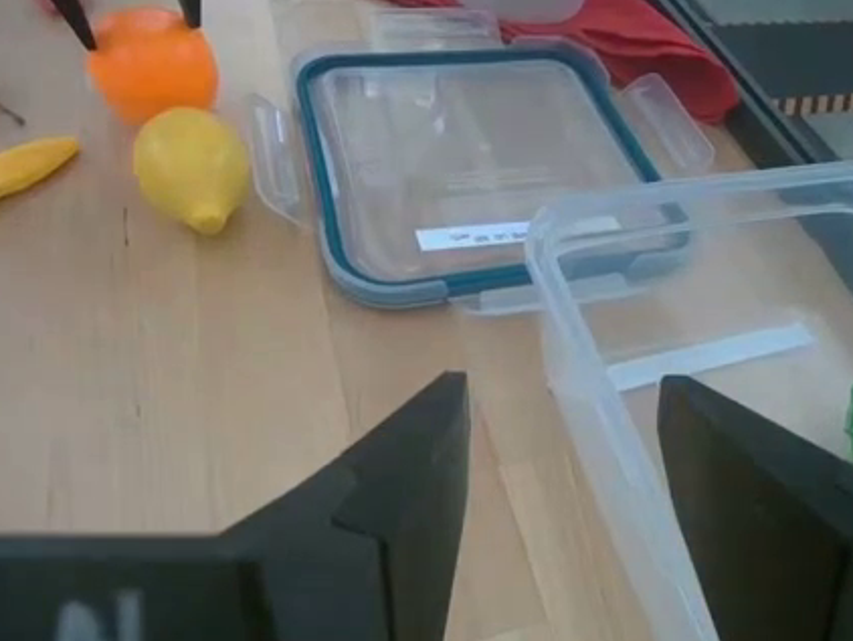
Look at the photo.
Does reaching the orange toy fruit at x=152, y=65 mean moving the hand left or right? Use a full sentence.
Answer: In the photo, the orange toy fruit at x=152, y=65 is found to the left of the gripper.
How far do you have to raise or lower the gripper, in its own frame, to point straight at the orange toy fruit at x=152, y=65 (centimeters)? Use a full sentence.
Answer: The gripper's vertical error to the orange toy fruit at x=152, y=65, expressed in its own frame, is 5.5 centimetres up.
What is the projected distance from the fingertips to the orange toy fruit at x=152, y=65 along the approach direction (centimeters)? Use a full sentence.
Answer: The forward distance from the fingertips along the gripper's axis to the orange toy fruit at x=152, y=65 is 20.6 centimetres.
